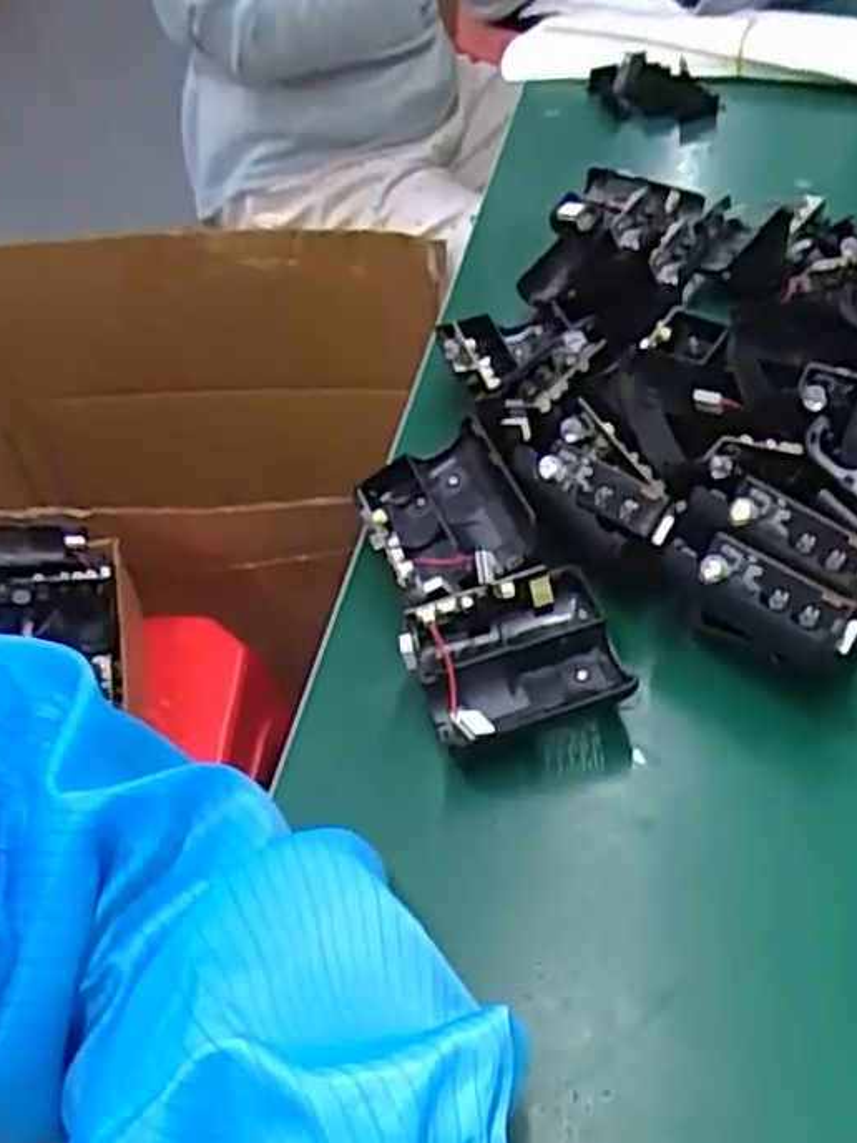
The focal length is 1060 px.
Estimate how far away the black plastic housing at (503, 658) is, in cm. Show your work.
Opposite edges: (412, 676), (602, 612)
True size ≈ 8.1 cm
Size in the image = √((602 - 412)² + (676 - 612)²) = 200 px
Distance from the camera = focal length · true size / size in the image = 1060 · 8.1 / 200 = 42.9 cm
